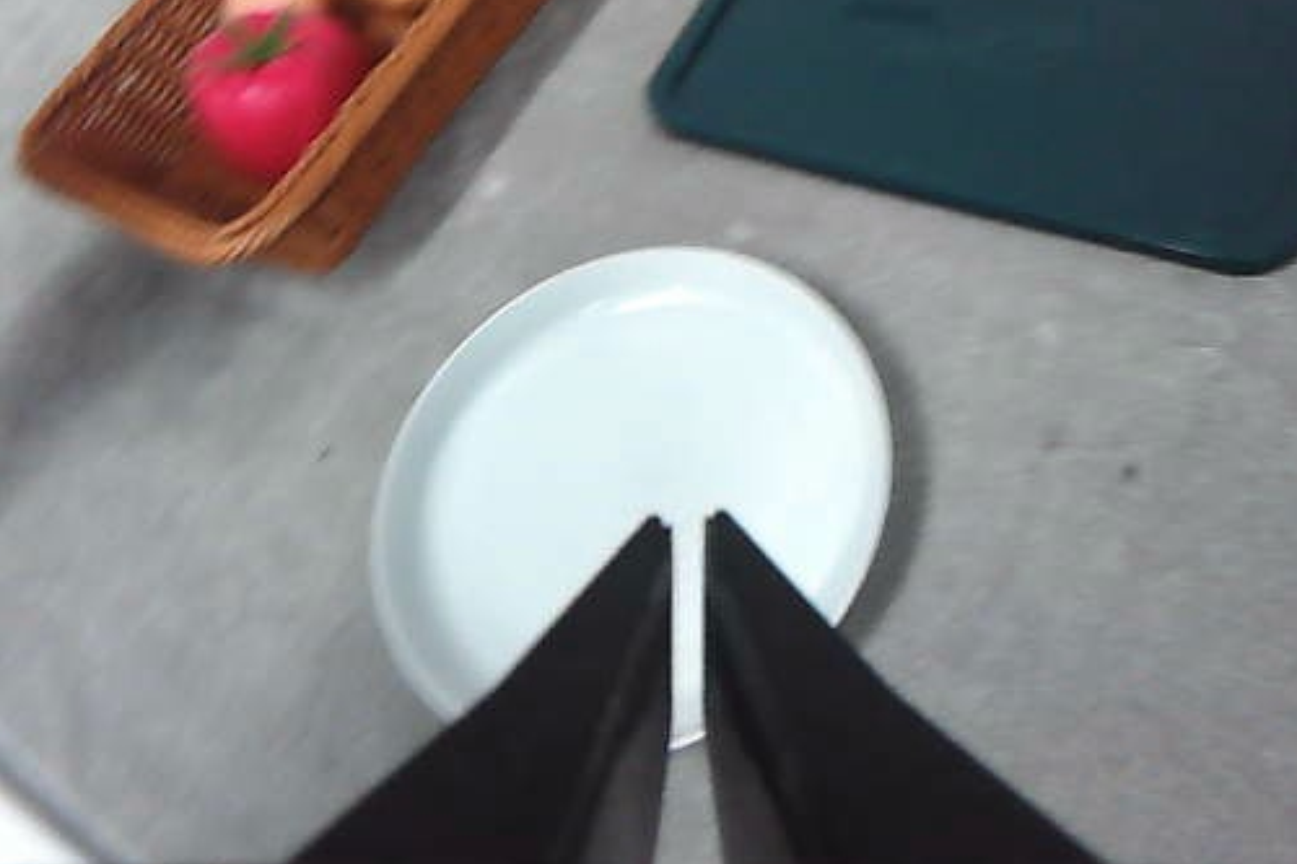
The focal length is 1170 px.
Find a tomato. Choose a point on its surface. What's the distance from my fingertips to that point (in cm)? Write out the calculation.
Where the fingertips would meet: at (691, 552), depth ≈ 12.3 cm
Tomato: at (273, 79), depth ≈ 50.6 cm
Ahead = object depth - fingertip depth = 50.6 - 12.3 = 38.3 cm
Right of the fingertips ≈ -17.7 cm
Down from the fingertips ≈ -11.3 cm
Total distance = √(ahead² + right² + down²) = √(38.3² + (-17.7)² + (-11.3)²) = 43.7 cm
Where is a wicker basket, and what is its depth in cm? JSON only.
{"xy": [110, 138], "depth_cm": 58.4}
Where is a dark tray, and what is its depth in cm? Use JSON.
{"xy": [1119, 68], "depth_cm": 43.7}
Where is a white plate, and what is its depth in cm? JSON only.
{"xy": [680, 385], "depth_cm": 42.7}
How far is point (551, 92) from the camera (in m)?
0.55
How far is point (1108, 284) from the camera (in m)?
0.40
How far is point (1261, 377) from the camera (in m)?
0.36
